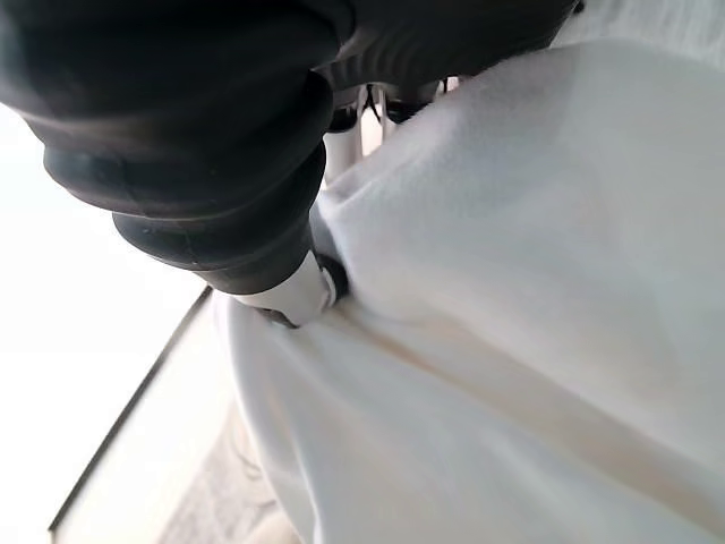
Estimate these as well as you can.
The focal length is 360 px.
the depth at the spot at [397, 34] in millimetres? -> 79
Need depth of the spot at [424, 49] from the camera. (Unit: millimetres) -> 87
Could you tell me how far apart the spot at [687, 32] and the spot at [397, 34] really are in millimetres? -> 88
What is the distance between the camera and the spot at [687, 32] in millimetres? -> 97
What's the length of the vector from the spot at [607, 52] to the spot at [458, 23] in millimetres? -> 55
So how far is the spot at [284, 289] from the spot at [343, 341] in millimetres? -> 24
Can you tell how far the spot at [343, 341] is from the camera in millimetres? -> 97
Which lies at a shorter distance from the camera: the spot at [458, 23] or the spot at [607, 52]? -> spot at [458, 23]
